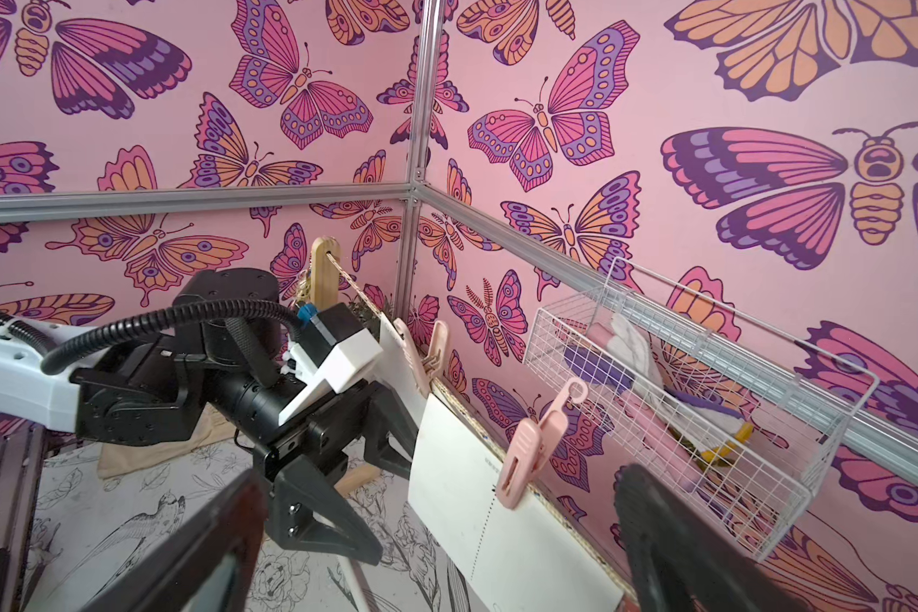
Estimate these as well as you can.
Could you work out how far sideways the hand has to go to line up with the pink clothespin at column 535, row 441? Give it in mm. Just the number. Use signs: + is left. -48
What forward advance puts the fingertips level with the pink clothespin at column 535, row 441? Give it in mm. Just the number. 73
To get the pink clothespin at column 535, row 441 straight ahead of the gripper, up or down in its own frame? down
